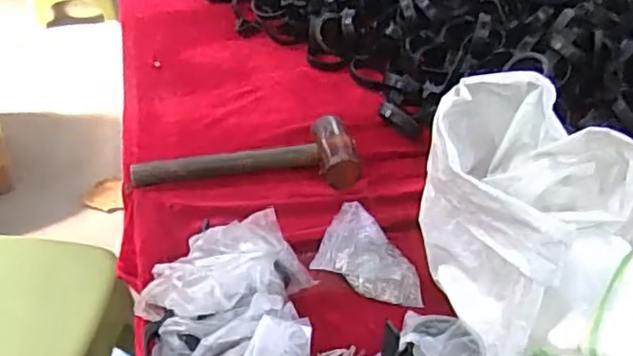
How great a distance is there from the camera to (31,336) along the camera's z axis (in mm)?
1060

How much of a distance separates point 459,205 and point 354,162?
0.23 m

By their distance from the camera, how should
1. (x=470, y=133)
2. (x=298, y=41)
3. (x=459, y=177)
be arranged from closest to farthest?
(x=459, y=177) < (x=470, y=133) < (x=298, y=41)

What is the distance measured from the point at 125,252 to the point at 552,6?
2.489 feet

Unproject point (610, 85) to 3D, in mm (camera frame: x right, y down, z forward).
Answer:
(427, -135, 925)

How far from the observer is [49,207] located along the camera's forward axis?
6.486ft

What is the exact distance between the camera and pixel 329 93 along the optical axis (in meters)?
1.02

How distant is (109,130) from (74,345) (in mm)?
1048

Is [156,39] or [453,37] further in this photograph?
[156,39]

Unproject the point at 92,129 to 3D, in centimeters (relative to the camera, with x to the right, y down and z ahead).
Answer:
(-70.7, -15.4, 200.5)

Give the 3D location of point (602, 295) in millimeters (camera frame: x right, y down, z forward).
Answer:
(274, 113, 611)

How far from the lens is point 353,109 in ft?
3.21

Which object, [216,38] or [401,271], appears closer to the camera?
[401,271]

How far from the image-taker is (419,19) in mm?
1036

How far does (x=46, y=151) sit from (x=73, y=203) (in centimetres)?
18.7

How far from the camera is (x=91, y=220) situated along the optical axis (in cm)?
181.0

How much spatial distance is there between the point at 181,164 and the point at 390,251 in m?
0.30

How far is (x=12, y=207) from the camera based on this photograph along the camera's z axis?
1.97m

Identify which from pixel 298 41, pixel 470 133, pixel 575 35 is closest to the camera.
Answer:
pixel 470 133

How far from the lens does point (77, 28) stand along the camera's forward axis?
8.993 ft

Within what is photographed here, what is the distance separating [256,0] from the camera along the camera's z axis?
1126mm

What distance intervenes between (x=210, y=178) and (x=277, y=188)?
8.8 centimetres

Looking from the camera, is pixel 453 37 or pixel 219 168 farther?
pixel 453 37
